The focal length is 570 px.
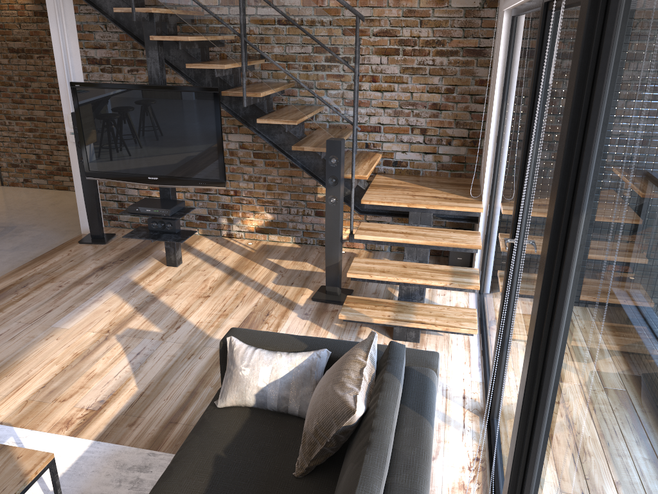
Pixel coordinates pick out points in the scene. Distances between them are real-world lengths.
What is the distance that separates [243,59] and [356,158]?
1.25 m

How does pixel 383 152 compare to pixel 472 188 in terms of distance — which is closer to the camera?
pixel 472 188

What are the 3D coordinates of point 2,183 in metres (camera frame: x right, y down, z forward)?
(-4.60, -1.02, 8.04)

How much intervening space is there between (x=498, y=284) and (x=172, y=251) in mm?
2821

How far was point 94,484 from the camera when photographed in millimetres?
2547

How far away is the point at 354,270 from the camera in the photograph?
3923mm

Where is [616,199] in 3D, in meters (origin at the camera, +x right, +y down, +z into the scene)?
(0.60, -0.12, 1.19)

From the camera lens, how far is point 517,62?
129 inches

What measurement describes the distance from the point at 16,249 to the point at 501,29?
4955mm

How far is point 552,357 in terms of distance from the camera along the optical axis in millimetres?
1638

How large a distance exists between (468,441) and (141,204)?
3.05 meters

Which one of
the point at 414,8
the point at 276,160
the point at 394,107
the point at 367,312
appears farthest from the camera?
the point at 276,160

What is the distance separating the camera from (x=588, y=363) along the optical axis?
1.28 meters

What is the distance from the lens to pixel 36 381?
3289 mm

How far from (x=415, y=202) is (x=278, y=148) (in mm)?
1235

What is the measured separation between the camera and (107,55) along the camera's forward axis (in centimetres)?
518

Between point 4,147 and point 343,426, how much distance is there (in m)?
7.66

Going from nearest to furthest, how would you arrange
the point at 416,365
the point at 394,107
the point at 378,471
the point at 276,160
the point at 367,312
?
the point at 378,471, the point at 416,365, the point at 367,312, the point at 394,107, the point at 276,160

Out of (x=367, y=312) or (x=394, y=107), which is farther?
(x=394, y=107)

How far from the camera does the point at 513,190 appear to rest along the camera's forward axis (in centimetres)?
291

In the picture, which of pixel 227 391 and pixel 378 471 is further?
pixel 227 391

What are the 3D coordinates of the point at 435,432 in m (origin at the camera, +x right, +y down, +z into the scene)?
(0.54, 0.90, 2.91)

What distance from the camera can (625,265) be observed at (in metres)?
1.09
